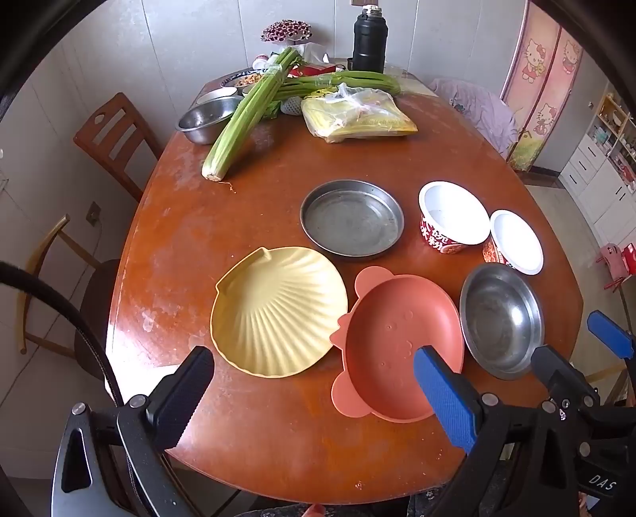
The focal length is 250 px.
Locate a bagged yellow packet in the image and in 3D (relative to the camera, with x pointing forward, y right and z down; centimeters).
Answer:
(357, 115), at (37.2, 7.7, -30.0)

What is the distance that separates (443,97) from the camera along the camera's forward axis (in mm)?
863

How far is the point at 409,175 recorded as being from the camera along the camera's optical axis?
376 mm

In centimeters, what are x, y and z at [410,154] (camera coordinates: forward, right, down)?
(40.6, 18.4, -24.0)

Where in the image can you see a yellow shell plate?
(278,310)

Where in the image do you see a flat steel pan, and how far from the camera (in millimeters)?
[351, 217], 332 millimeters

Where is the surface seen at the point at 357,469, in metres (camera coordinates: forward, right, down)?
(0.194, 0.043, 0.199)

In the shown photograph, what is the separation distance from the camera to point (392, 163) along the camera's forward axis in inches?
15.37

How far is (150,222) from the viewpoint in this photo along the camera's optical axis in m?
0.350

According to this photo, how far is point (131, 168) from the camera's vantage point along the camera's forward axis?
34.16 inches

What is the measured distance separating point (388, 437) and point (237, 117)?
521 mm

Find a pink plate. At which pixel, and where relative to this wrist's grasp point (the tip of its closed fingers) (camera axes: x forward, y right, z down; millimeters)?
[397,337], offset (123, 90, 31)

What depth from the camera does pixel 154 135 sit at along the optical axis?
0.895 metres

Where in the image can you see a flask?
(369,40)

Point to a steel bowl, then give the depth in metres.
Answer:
(502, 317), 0.257 metres

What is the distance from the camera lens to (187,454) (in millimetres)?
198

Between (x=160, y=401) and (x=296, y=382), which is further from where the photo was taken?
(x=296, y=382)

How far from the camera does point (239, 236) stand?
32.5cm

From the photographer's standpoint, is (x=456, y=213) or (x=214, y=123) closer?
(x=456, y=213)

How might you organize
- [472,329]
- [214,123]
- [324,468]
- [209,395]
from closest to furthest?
[324,468], [209,395], [472,329], [214,123]

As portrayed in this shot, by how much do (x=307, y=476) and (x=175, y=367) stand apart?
0.641ft

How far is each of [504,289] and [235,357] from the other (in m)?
0.347

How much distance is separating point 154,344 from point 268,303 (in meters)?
0.167
